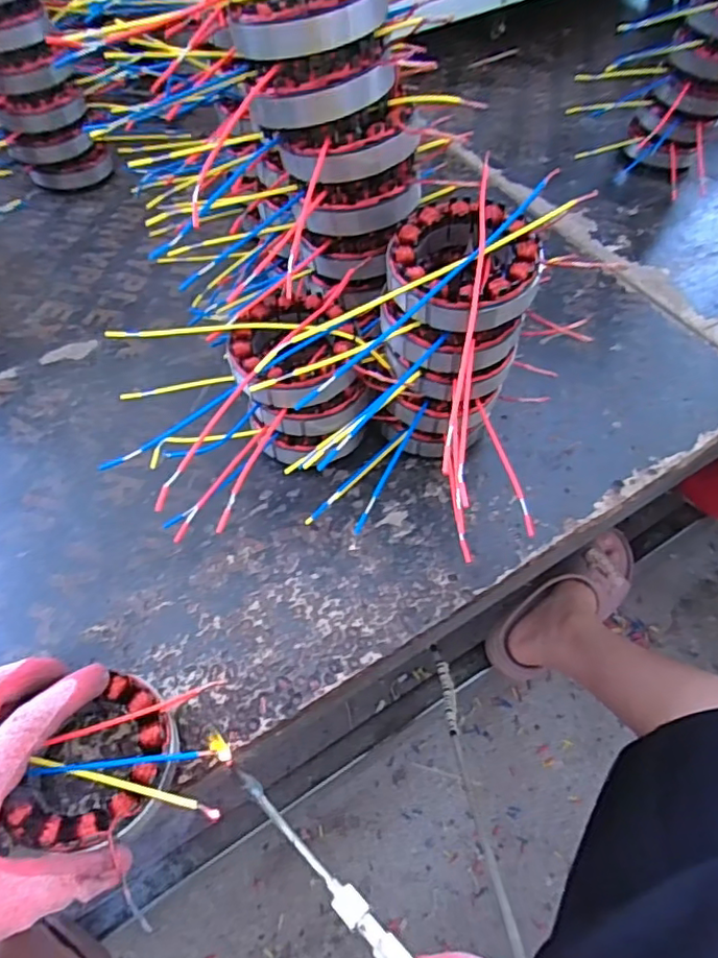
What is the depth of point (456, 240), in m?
0.337
